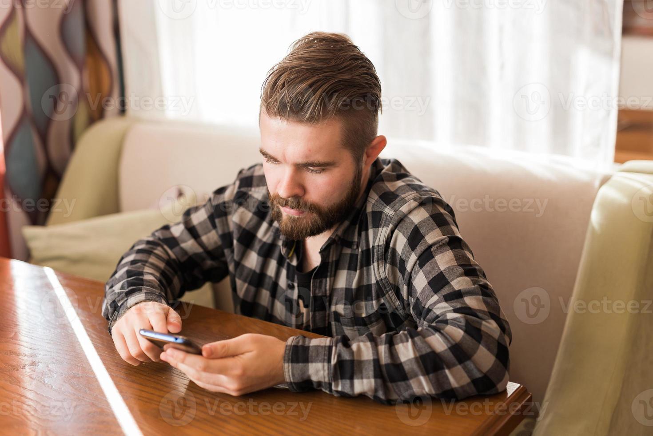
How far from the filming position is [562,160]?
1538 mm

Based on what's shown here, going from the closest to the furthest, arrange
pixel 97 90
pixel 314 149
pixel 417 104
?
pixel 314 149 < pixel 417 104 < pixel 97 90

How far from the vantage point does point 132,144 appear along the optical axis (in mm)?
2346

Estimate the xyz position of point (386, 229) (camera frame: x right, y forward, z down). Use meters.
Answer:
(0.12, 1.18, 0.02)

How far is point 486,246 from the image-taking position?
1505mm

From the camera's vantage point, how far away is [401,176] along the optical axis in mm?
1281

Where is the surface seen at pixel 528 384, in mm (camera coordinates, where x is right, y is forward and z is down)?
(502, 1483, 413)

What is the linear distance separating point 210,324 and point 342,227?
1.09ft

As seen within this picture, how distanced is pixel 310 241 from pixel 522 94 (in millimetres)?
736

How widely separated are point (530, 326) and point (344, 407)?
755mm

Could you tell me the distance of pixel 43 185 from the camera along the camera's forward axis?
248 cm

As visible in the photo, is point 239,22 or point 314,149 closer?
point 314,149

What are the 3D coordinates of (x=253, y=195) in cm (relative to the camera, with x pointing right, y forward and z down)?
(-17, 142, -5)

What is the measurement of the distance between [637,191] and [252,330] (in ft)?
2.65

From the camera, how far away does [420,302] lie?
1.07m

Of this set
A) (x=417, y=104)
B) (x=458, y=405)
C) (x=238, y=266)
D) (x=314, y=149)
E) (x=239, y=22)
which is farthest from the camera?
(x=239, y=22)

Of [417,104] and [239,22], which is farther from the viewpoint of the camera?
[239,22]

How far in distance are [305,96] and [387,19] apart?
0.78 m

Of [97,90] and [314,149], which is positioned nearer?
[314,149]

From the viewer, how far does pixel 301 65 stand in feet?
3.80

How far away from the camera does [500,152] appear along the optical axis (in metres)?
1.62

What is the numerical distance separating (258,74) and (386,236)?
115 centimetres

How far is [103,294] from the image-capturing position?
4.24 feet
